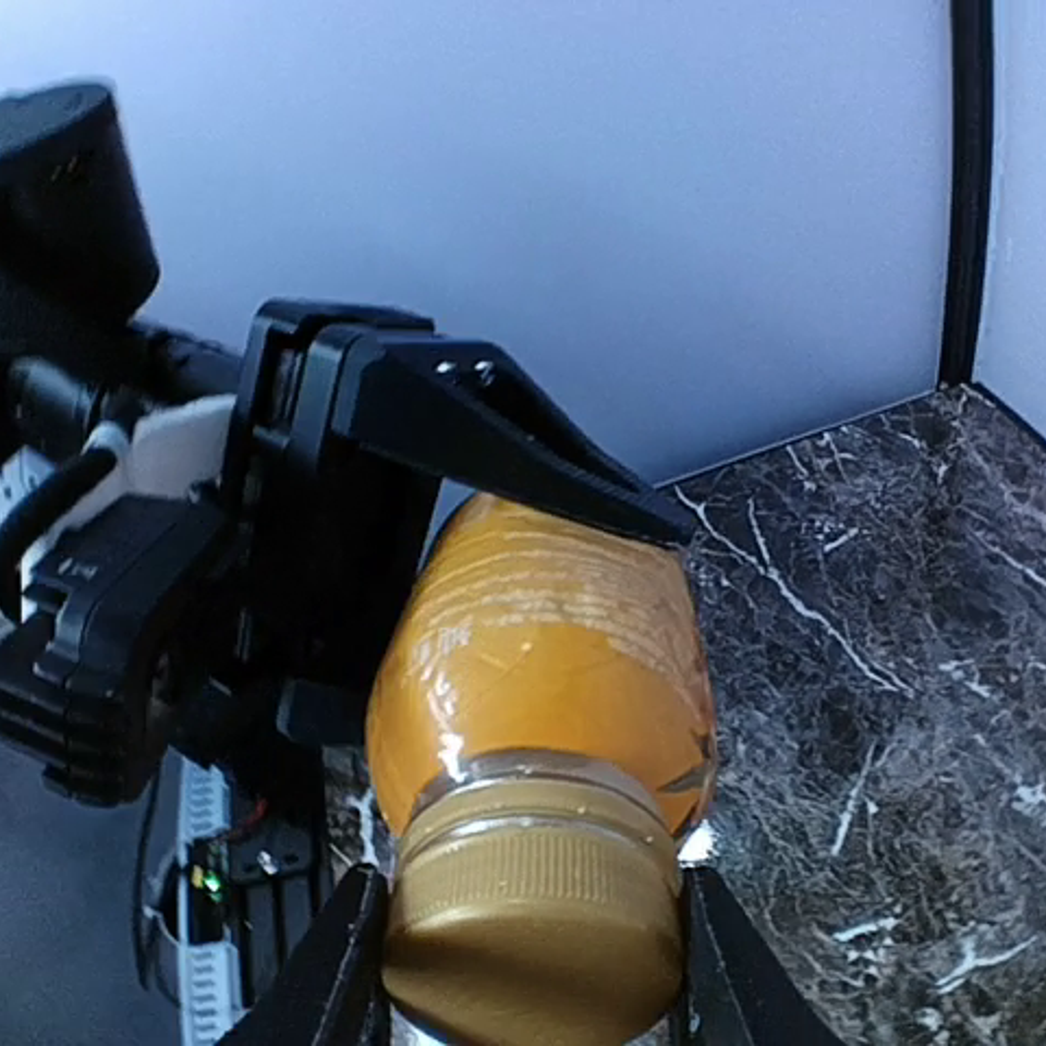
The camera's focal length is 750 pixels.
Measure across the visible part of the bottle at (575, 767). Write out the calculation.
True span ≈ 5.6 cm
Opposite edges: (372, 772), (716, 765)
Span in pixels = sqrt((716 - 372)^2 + (772 - 765)^2) = 344 px
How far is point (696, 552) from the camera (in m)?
0.616
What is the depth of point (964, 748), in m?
0.429
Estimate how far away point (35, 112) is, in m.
0.136
